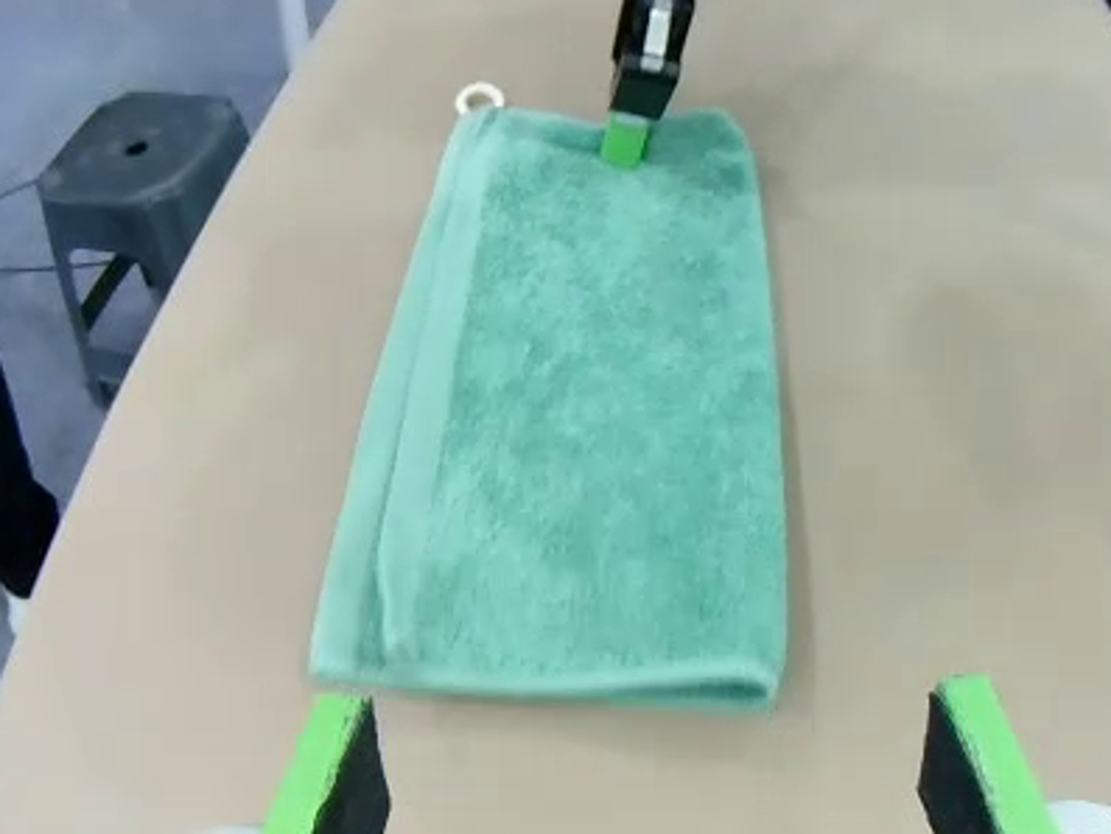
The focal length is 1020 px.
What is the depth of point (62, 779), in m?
0.318
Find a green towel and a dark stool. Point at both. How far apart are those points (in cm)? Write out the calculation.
Green towel: pixel (563, 516), depth ≈ 40.1 cm
Dark stool: pixel (130, 188), depth ≈ 120.6 cm
Difference across the image ≈ 75.4 cm
Depth difference = 120.6 - 40.1 = 80.5 cm
Distance = sqrt(difference across the image^2 + depth difference^2) = sqrt(75.4^2 + 80.5^2) = 110.3 cm
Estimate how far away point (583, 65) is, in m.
0.613
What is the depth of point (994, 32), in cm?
68.8
